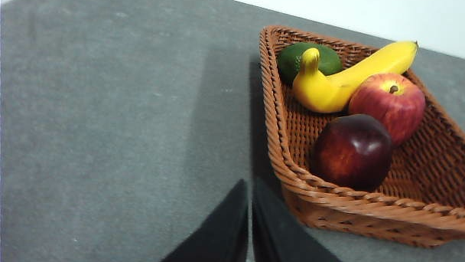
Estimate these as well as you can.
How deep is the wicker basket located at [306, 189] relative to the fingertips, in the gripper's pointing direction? roughly 7.9 cm
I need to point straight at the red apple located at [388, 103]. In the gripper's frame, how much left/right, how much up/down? right by 12.9 cm, down by 4.1 cm
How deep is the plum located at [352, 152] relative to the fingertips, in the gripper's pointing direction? roughly 13.3 cm
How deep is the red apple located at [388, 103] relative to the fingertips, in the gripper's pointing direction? roughly 20.2 cm
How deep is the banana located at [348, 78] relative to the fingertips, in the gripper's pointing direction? roughly 26.7 cm
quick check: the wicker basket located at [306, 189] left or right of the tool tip right
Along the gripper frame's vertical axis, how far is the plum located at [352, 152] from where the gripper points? down by 5.6 cm
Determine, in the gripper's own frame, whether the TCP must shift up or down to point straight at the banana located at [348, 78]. down
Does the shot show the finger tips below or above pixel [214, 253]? above
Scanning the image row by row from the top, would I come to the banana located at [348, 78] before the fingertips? yes
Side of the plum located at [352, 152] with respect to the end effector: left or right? right
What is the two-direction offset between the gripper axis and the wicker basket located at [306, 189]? right by 3.4 cm, down by 5.4 cm
